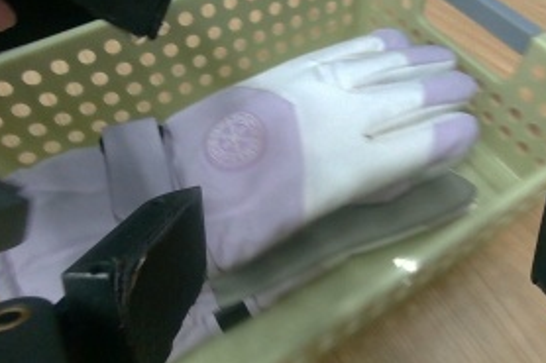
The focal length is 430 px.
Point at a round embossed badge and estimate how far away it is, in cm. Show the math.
Pixel: (236, 136)
Opposite edges: (207, 140), (264, 140)
Size in the image = 264 - 207 = 57 px
Real size: about 2.7 cm
Depth = focal length * real size / size in the image = 430 * 2.7 / 57 = 20.4 cm
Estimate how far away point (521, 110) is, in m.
0.247
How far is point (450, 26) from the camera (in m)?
0.351
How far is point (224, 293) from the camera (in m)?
0.213
